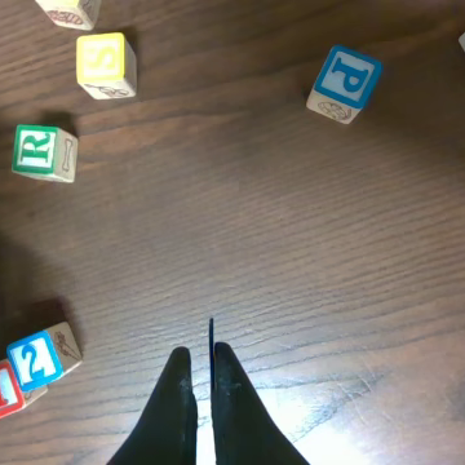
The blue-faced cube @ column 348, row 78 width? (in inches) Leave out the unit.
1.2
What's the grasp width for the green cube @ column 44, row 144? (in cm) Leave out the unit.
3.8
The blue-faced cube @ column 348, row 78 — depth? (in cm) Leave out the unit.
23.4
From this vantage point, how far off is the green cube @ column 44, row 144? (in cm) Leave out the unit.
25.6
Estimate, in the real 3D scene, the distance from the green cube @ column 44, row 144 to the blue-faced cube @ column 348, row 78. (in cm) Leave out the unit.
18.2
